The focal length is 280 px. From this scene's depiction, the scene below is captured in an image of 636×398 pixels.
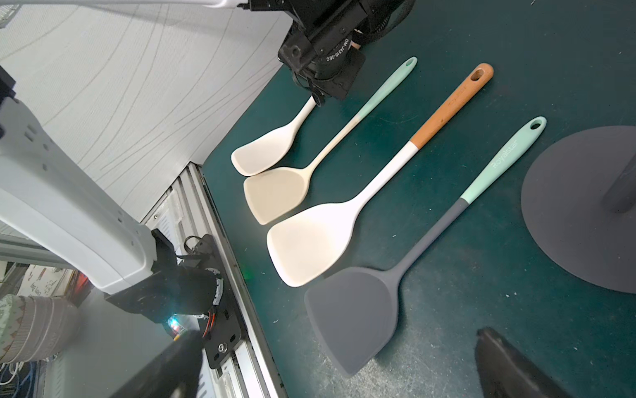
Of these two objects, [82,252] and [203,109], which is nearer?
[82,252]

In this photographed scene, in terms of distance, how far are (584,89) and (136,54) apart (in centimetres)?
64.4

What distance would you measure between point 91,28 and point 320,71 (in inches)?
16.43

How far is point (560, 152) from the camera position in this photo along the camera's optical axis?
0.860 ft

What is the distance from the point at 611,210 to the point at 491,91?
170 millimetres

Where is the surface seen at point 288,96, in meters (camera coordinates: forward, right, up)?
(0.545, -0.055, 0.189)

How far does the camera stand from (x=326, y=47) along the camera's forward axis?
249 mm

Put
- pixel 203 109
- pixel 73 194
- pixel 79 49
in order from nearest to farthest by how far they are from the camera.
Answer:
pixel 73 194
pixel 79 49
pixel 203 109

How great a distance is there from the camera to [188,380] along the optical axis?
0.092m

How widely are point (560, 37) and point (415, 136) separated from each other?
191 mm

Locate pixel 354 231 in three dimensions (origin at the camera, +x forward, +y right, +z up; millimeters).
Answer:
(367, 50, -38)

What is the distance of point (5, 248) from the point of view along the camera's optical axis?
22.76 inches

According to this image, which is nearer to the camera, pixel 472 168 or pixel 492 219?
pixel 492 219

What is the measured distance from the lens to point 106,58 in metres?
0.478

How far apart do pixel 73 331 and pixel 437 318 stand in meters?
0.783

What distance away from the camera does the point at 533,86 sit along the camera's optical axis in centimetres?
29.8

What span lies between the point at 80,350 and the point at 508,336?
0.796 meters

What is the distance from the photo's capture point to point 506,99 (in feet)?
1.023

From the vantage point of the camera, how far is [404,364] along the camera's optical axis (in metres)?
0.284

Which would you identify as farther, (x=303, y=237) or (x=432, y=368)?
(x=303, y=237)

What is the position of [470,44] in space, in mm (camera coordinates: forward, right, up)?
(361, 210, 198)

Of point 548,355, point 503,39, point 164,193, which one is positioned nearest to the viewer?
point 548,355

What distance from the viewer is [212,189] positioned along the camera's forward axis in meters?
0.580
